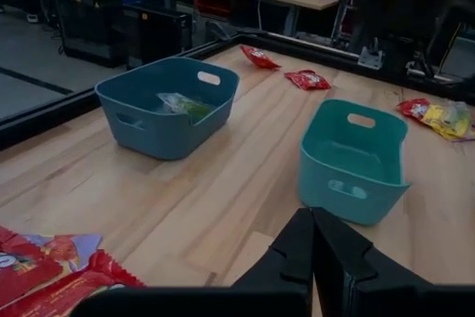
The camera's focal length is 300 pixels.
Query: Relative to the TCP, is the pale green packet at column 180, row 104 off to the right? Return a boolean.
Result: false
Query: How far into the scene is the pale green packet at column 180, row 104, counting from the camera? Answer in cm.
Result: 35.0 cm
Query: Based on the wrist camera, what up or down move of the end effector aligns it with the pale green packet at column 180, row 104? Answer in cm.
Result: up by 0.8 cm
